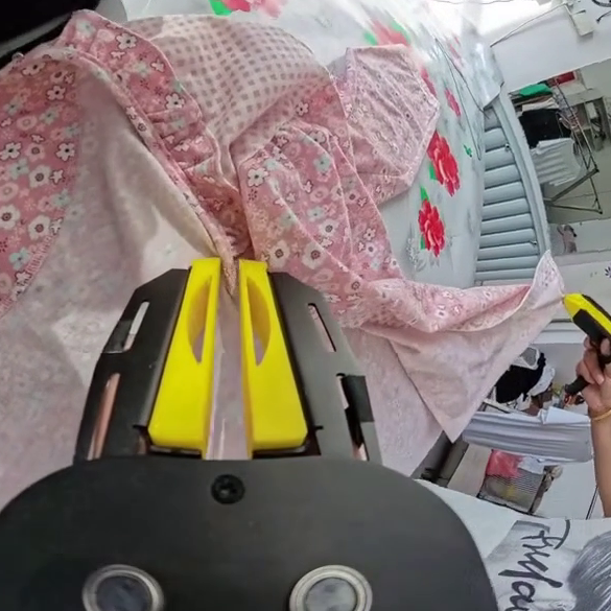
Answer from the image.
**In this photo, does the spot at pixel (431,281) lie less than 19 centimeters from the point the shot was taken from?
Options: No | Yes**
No

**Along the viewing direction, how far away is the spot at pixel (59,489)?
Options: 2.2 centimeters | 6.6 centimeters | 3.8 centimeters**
3.8 centimeters

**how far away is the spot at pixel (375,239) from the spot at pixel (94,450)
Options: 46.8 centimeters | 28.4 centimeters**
28.4 centimeters

